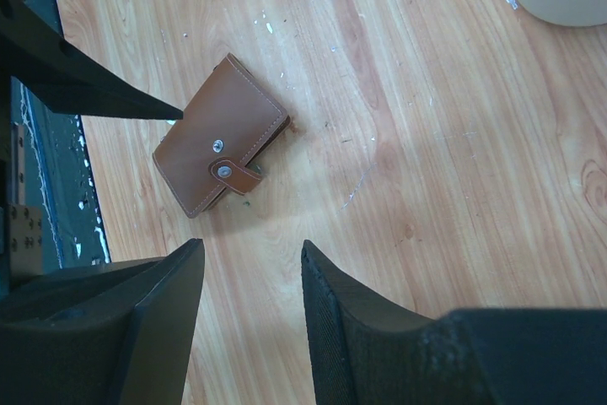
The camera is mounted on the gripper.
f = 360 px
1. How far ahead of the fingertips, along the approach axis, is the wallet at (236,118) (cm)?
I'd say 12.7 cm.
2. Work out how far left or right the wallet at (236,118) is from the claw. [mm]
14 mm left to line up with the wallet at (236,118).
